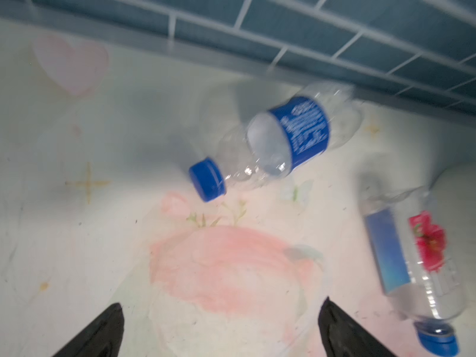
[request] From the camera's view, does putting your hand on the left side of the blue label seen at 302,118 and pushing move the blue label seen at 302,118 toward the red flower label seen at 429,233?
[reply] yes
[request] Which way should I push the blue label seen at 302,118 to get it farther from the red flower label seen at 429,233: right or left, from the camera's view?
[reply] left
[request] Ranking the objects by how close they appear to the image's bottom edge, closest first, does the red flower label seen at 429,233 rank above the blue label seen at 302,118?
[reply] yes
